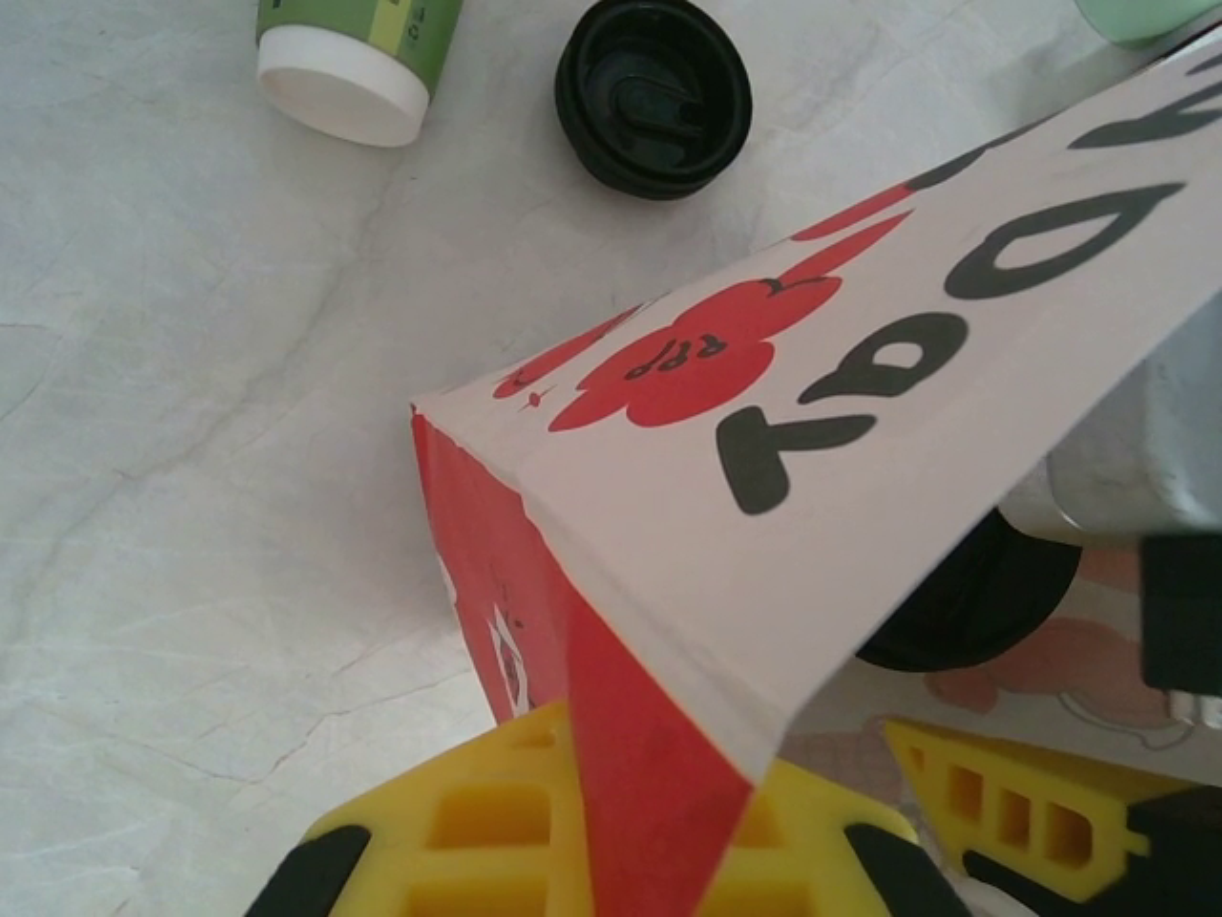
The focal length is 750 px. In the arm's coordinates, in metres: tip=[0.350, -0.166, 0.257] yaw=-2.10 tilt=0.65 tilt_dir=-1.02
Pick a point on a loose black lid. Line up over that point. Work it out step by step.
Loose black lid: pixel (653, 96)
Going straight down, the gripper lands at: (411, 603)
Error right in the picture: about 0.102 m
Error up in the picture: about 0.231 m
Picture right, in the arm's axes = (cos(yaw), sin(yaw)) = (cos(-2.10), sin(-2.10)) = (-0.505, -0.863)
Picture up, in the arm's axes = (-sin(yaw), cos(yaw)) = (0.863, -0.505)
Move = error right * picture right + error up * picture up = 0.102 * (-0.505, -0.863) + 0.231 * (0.863, -0.505) = (0.148, -0.205) m
Target = tip + move = (0.350, -0.166) + (0.148, -0.205) = (0.498, -0.371) m
Distance to move = sqrt(0.148^2 + (-0.205)^2) = 0.253 m
Already lined up (within 0.02 m)? 0.253 >= 0.02, so no
